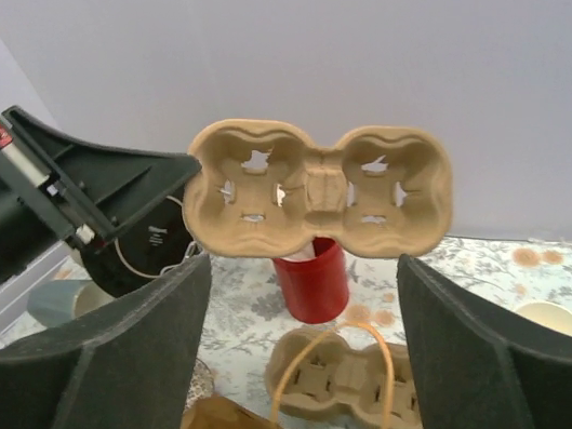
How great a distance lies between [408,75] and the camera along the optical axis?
579mm

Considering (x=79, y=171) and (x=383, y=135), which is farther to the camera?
(x=383, y=135)

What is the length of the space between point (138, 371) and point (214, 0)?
2.001ft

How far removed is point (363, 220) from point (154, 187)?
172 millimetres

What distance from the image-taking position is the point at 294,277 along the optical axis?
582mm

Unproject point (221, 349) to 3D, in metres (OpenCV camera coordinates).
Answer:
(-0.099, 0.208, 0.661)

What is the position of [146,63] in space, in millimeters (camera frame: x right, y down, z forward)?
(-230, -251, 709)

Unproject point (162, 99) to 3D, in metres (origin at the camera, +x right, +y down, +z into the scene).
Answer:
(-0.216, -0.202, 0.755)

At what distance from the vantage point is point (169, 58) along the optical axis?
690 mm

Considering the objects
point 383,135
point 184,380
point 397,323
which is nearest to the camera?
point 184,380

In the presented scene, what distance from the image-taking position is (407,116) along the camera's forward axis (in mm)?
623

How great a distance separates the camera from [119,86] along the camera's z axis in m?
0.764

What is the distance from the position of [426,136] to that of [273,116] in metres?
0.406

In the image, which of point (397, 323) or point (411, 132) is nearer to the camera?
point (411, 132)

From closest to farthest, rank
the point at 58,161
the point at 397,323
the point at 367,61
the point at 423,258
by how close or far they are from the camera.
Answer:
the point at 58,161 < the point at 367,61 < the point at 397,323 < the point at 423,258

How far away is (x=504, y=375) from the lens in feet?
0.227

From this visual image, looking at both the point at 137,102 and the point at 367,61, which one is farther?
the point at 137,102

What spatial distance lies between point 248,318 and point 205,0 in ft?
1.584

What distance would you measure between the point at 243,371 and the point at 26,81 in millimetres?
663

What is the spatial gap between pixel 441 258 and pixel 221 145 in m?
0.499

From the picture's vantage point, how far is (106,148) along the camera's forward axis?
0.285 m

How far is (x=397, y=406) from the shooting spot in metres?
0.512

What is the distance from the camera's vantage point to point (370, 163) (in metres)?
0.374
